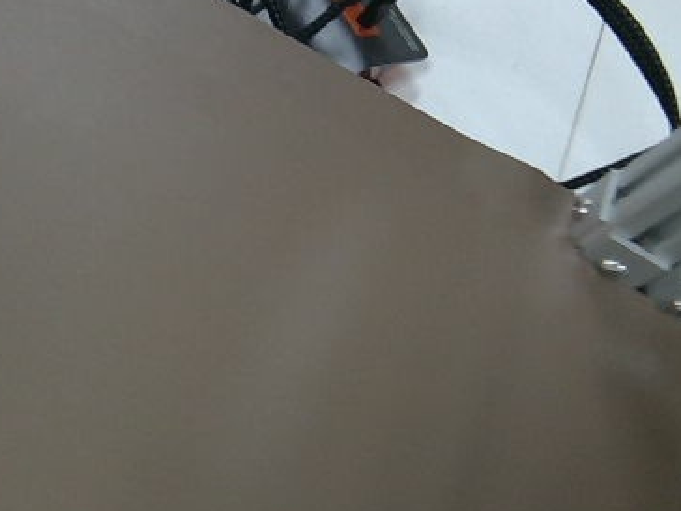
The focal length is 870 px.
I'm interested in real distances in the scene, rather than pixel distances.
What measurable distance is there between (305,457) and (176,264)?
0.077 m

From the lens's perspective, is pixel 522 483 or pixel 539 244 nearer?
pixel 522 483

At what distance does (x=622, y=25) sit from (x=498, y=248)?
12.0cm

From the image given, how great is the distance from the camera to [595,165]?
0.491 m

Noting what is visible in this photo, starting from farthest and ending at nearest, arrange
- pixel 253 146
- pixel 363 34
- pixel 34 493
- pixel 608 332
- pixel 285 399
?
1. pixel 363 34
2. pixel 608 332
3. pixel 253 146
4. pixel 285 399
5. pixel 34 493

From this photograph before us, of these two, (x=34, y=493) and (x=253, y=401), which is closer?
(x=34, y=493)

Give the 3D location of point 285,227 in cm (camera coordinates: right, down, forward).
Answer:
(-2.0, -1.0, 31.4)

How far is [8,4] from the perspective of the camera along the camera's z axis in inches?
12.13

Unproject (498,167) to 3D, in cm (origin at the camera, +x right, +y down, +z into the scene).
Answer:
(6.4, -3.6, 36.0)

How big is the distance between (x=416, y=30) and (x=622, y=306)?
205 mm

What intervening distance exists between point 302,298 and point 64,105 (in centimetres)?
10.8

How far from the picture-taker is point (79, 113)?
30.1cm

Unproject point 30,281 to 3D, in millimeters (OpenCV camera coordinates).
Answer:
(-99, 8, 271)

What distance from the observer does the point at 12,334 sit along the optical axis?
262 mm

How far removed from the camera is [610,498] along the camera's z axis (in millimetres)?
318

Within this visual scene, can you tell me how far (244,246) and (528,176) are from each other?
0.423 ft

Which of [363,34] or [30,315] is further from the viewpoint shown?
[363,34]

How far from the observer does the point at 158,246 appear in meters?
0.292

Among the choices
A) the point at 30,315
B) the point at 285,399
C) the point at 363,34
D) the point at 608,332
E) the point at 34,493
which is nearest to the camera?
the point at 34,493

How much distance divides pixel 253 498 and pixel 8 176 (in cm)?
13.2

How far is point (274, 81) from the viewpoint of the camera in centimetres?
33.7

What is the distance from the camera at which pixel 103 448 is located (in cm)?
25.9

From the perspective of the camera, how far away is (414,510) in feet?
0.946
